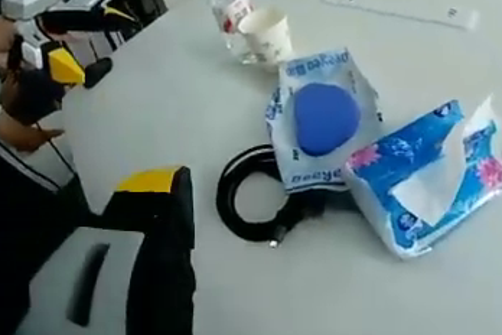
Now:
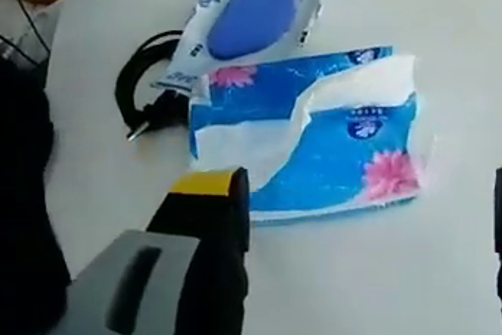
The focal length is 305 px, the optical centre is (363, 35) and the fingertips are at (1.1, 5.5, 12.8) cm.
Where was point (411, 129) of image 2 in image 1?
[492, 140]
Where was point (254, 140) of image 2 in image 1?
[426, 181]
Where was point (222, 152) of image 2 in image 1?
[416, 195]
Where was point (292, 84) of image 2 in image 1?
[402, 147]
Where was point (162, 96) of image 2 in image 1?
[289, 199]
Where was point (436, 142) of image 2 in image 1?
out of view
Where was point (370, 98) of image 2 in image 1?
[477, 128]
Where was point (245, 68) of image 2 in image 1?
[369, 148]
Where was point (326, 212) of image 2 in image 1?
[470, 212]
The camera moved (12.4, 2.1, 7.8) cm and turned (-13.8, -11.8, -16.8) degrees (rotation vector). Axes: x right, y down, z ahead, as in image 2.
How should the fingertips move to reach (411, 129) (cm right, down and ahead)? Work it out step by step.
Match in image 1: (492, 140)
Lens distortion: too large to triangulate
Estimated depth ~ 18.5 cm
Right of the camera ~ 3.1 cm
Down from the camera ~ 6.0 cm
Offset = (right, down, depth) - fingertips = (3.1, 6.0, 18.5) - (1.1, 5.5, 12.8) = (2.0, 0.5, 5.7) cm
Would closing now pinch that exact spot? no
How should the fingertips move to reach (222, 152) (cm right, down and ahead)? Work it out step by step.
Match in image 1: (416, 195)
Lens distortion: too large to triangulate
Estimated depth ~ 13.6 cm
Right of the camera ~ -7.2 cm
Down from the camera ~ 6.0 cm
Offset = (right, down, depth) - fingertips = (-7.2, 6.0, 13.6) - (1.1, 5.5, 12.8) = (-8.3, 0.5, 0.8) cm
Would closing now pinch that exact spot? no
